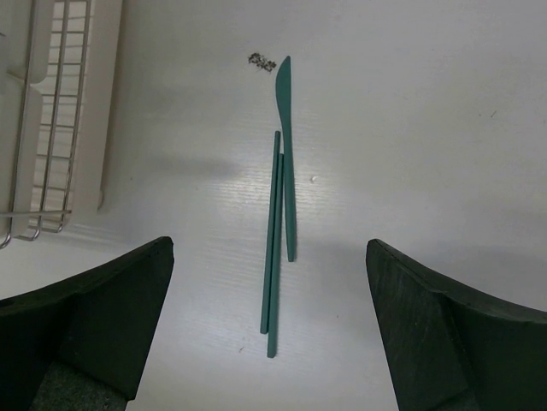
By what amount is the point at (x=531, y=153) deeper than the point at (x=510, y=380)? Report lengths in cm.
20.2
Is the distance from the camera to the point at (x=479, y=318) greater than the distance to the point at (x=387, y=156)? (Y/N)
N
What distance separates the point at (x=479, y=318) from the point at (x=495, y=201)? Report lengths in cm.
24.3
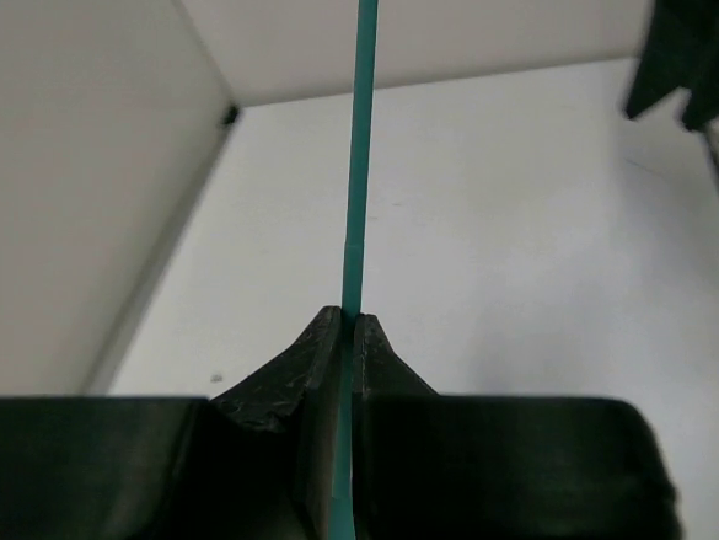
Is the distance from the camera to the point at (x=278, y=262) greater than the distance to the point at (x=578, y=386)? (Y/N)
Y
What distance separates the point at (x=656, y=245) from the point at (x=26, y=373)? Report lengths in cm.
70.9
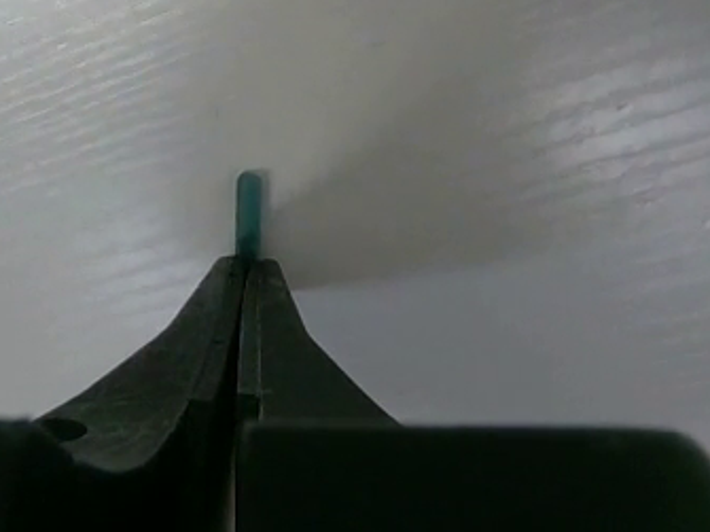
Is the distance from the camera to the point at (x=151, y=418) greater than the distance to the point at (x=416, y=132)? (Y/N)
N
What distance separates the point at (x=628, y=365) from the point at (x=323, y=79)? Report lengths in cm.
8.0
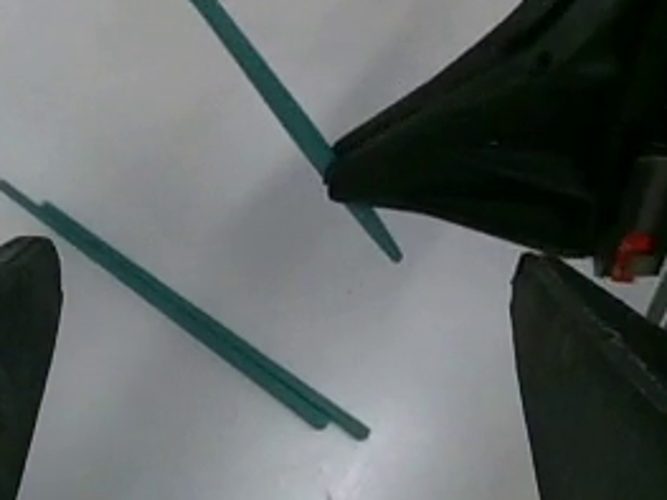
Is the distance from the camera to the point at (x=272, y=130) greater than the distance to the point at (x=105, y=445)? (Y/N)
Y
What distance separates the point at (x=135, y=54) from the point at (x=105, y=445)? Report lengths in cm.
18.7
